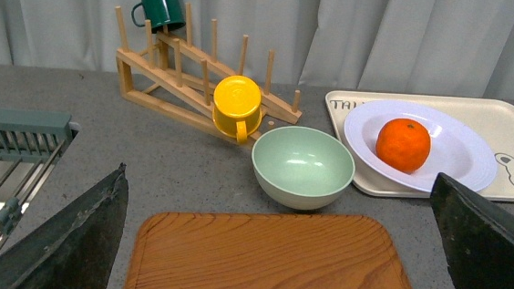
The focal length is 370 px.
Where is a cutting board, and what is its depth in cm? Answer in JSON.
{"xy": [205, 271], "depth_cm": 38.8}
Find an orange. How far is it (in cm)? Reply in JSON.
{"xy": [404, 140], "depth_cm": 51.6}
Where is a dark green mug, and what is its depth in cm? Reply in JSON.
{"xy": [159, 2], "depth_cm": 65.8}
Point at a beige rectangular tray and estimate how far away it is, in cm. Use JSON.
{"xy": [501, 124], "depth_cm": 70.0}
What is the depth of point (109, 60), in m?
0.76
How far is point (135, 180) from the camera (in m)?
0.51
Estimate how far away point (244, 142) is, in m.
0.53
